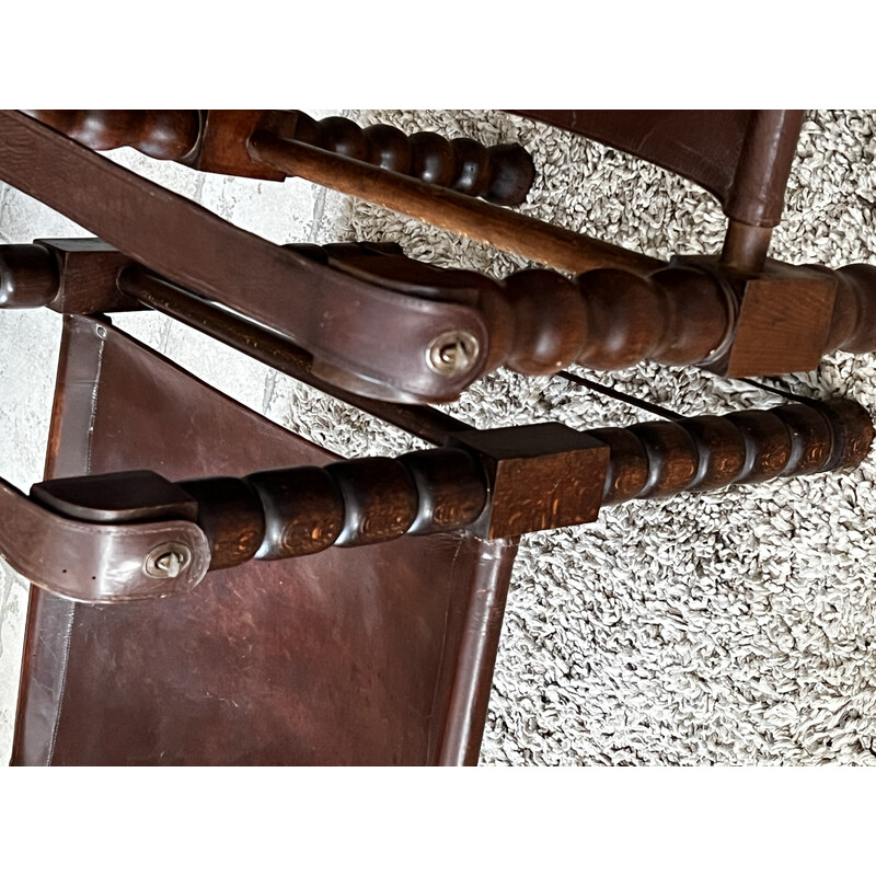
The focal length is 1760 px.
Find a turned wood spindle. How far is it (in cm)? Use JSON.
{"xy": [463, 482], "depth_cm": 116.7}
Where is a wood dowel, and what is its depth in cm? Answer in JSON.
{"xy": [446, 207], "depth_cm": 123.6}
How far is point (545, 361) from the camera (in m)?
1.02
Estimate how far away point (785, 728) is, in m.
1.57
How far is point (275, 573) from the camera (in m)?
1.44
